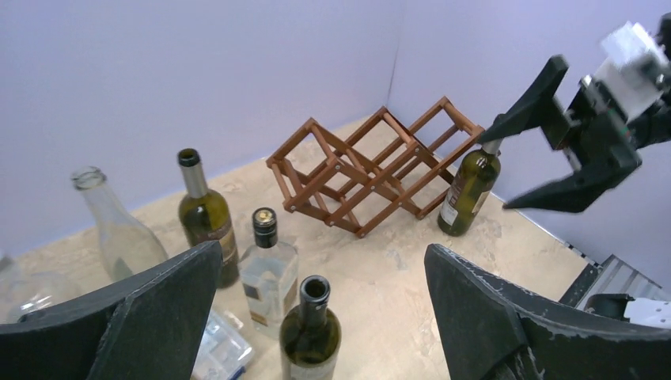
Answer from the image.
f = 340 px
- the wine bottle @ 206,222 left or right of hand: Left.
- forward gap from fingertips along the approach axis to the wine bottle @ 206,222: 9 inches.
